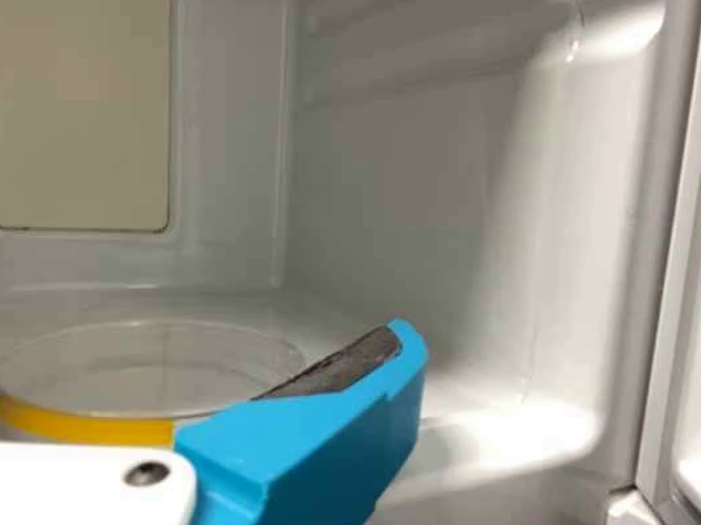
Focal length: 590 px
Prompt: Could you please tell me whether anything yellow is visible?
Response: Yes, there is.

Prompt: Any idea how far the incubator floor @ column 511, row 433 is from point column 683, row 202 (cm)?
Response: 8.1 cm.

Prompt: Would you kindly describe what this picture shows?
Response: A gripper with a blue fingertip reaches into a pale chamber, like the inside of a microwave, with a round clear plate on its floor.

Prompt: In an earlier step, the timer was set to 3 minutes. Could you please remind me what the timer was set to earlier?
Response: 3 minutes.

Prompt: So how far away from us is point column 643, row 292 in this picture (cm)?
Response: 17.3 cm.

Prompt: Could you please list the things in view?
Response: A blue gripper finger with a dark grey pad, a white part with a screw, a yellow strip, a round clear plate, a beige wall panel and pale chamber walls.

